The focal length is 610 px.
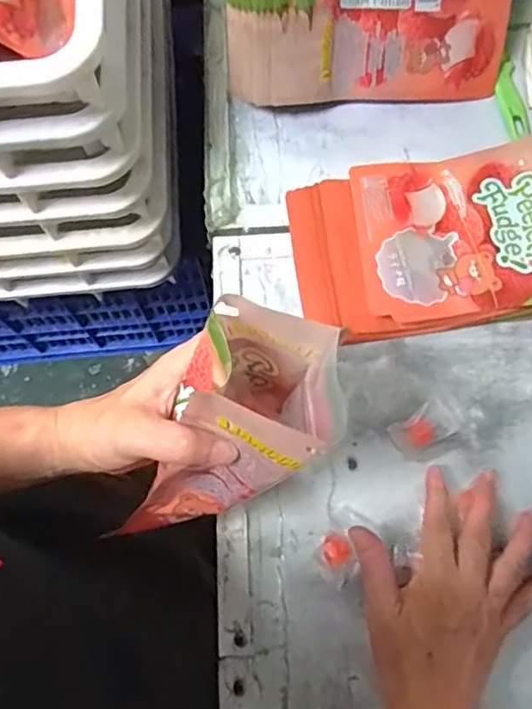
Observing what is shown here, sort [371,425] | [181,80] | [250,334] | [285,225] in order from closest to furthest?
1. [250,334]
2. [371,425]
3. [285,225]
4. [181,80]

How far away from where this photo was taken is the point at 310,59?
566mm

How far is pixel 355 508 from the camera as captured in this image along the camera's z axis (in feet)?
1.681

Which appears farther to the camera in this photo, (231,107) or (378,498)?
(231,107)

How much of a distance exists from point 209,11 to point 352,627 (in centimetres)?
62.7

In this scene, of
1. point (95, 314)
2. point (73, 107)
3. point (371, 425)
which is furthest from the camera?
point (95, 314)

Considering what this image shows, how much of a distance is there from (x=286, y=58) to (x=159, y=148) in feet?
0.539

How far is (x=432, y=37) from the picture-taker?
575 mm

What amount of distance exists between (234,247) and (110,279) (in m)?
0.239

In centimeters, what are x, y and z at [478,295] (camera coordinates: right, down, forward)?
(18.4, -5.2, 52.9)

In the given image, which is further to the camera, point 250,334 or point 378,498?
point 378,498

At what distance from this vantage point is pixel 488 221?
546 mm

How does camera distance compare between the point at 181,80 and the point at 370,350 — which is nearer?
the point at 370,350

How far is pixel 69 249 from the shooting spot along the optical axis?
2.164 ft

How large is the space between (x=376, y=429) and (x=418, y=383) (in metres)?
0.056

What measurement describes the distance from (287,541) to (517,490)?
0.635 ft

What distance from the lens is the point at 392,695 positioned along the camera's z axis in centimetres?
42.3

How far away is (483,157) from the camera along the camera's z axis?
569 millimetres

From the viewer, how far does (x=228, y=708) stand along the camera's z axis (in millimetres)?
472

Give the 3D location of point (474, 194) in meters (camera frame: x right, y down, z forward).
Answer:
(0.193, -0.149, 0.554)

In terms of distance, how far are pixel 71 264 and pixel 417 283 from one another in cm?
40.3

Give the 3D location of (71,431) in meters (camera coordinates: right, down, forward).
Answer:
(-0.119, 0.046, 0.376)

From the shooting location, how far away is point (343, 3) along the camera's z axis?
560 mm
